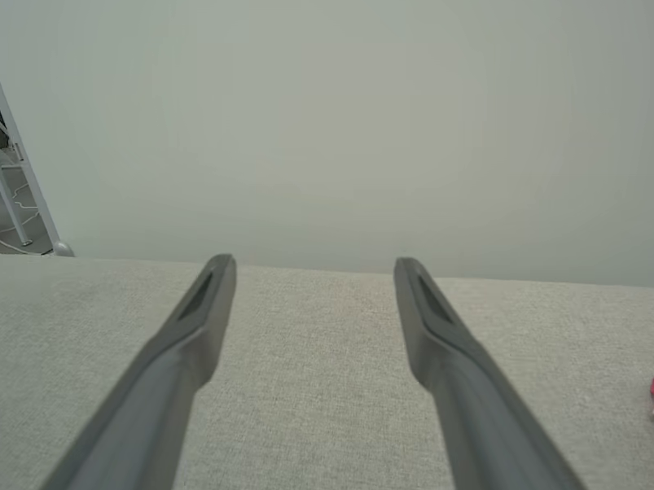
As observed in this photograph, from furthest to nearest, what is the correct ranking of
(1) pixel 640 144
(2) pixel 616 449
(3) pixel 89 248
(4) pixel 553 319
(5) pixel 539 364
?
(3) pixel 89 248 → (1) pixel 640 144 → (4) pixel 553 319 → (5) pixel 539 364 → (2) pixel 616 449

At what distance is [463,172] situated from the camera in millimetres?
568

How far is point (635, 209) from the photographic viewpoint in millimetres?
545

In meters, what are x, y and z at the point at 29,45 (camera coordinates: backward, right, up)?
(-0.612, -0.498, 0.334)

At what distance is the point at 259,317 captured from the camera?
0.37m

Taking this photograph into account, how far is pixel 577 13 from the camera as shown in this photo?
452 millimetres

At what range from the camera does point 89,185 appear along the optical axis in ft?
2.39

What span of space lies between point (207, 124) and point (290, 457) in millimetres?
515

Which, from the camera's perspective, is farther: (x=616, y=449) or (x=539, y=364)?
(x=539, y=364)

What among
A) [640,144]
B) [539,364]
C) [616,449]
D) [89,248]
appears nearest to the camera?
[616,449]

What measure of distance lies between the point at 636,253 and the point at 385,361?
46.9 cm

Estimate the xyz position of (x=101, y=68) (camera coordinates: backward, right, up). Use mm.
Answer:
(-605, -364, 285)

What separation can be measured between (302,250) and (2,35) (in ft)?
2.07

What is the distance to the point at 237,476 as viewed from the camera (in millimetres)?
234

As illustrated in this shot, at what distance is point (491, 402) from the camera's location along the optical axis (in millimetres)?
70

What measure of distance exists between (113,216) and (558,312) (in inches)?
29.11

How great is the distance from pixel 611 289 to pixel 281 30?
0.50 metres

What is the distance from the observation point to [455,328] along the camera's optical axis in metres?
0.09

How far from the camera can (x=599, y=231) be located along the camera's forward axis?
1.869 feet

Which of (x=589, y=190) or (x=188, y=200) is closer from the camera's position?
(x=589, y=190)

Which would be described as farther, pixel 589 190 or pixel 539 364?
pixel 589 190

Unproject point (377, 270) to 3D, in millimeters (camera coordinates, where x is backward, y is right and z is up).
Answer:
(-674, 83, -42)

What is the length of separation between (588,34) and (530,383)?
0.41 meters
